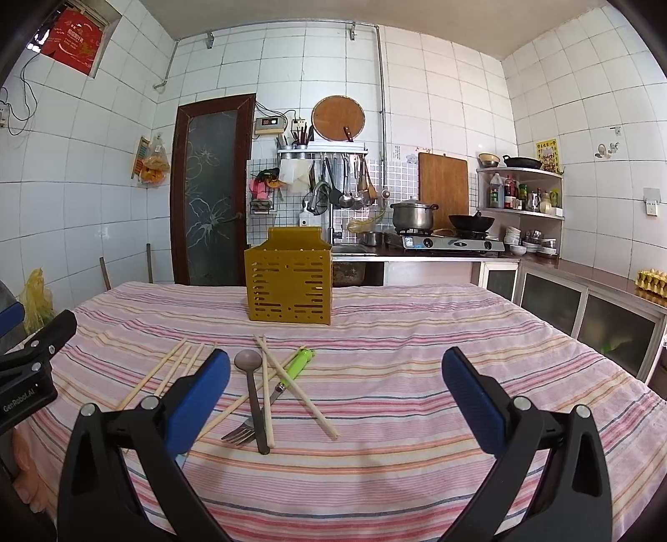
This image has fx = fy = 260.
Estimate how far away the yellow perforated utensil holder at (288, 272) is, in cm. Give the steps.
Real size: about 15.2 cm
Edges: (245, 275), (331, 275)
Size in the image = 331 - 245 = 86 px
Distance = focal length * real size / size in the image = 260 * 15.2 / 86 = 46.0 cm
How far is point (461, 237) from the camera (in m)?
1.447
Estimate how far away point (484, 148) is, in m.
1.691
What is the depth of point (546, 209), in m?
1.326
